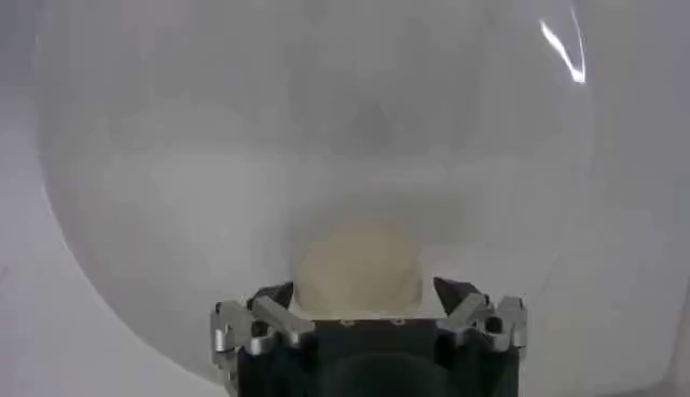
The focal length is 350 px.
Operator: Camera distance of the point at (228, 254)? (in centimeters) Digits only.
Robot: 20.6
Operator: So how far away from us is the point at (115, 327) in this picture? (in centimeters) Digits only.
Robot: 20.5
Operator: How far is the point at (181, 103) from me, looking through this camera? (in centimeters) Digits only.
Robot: 18.6
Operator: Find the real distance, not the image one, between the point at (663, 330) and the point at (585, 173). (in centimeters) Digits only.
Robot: 18.9
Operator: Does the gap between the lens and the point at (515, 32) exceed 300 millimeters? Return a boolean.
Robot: false
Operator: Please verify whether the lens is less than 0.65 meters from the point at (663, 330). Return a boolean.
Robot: true
